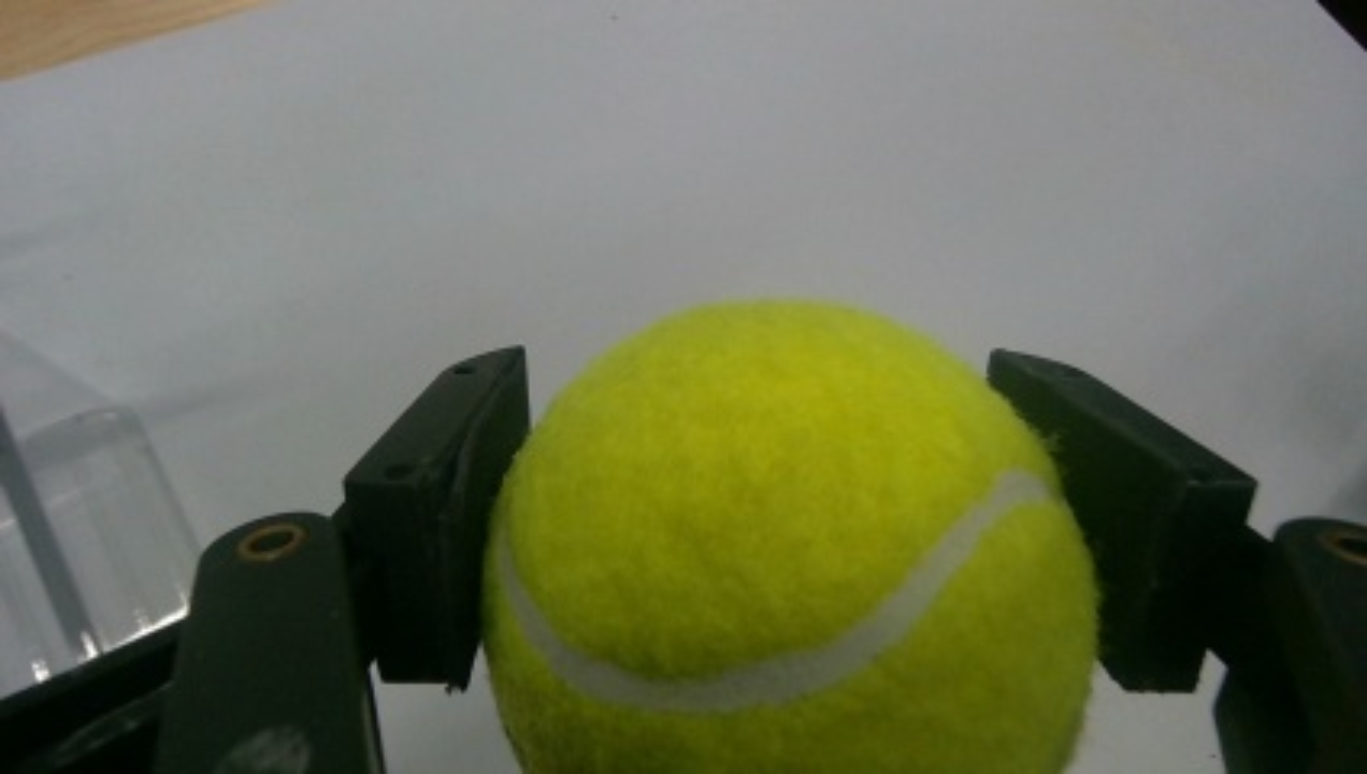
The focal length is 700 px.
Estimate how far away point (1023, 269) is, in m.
0.274
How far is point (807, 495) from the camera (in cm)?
6.3
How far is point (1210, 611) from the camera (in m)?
0.075
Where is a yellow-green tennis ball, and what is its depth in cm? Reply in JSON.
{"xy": [791, 591], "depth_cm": 6.0}
